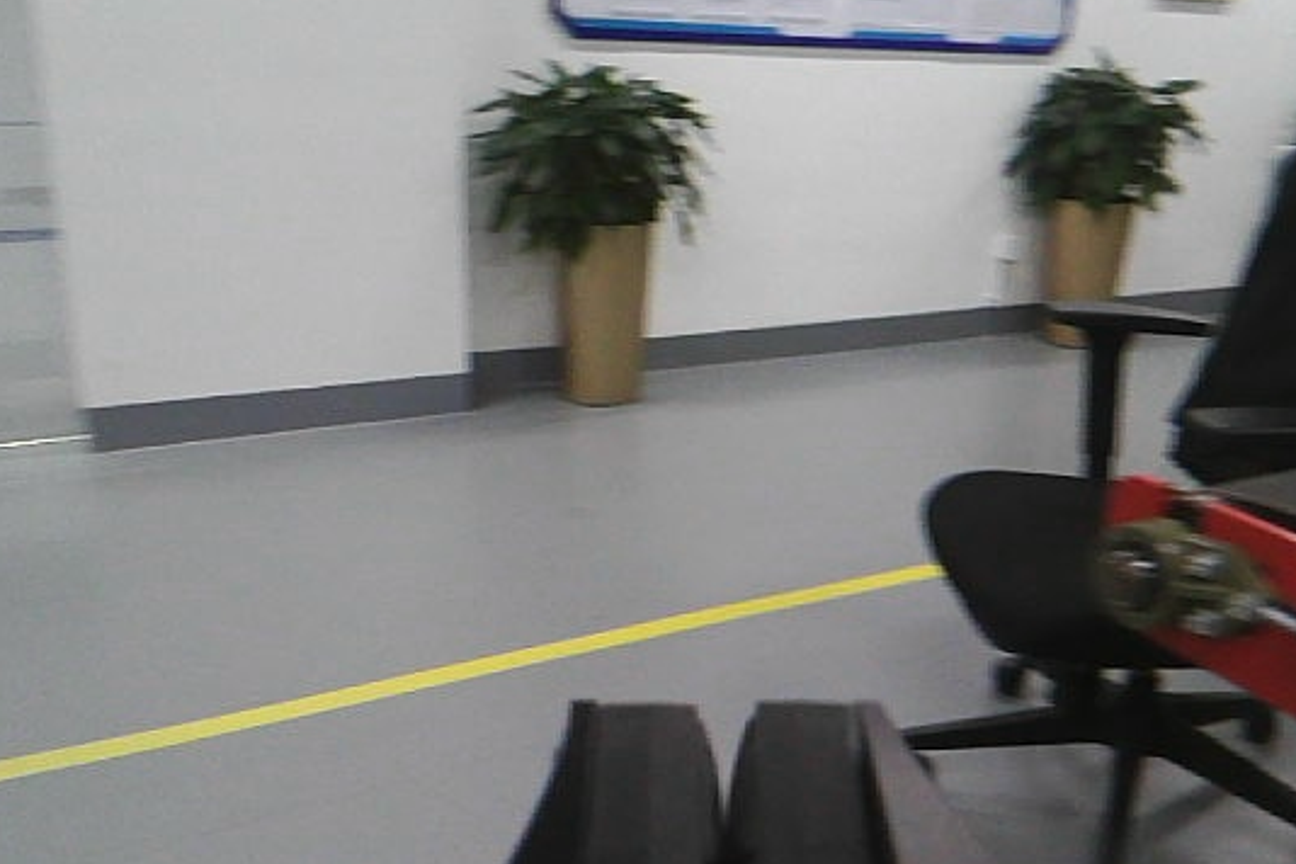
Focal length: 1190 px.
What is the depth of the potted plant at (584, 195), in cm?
326.3
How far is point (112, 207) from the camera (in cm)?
269.7
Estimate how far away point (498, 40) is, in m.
3.05
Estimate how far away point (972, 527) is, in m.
1.58
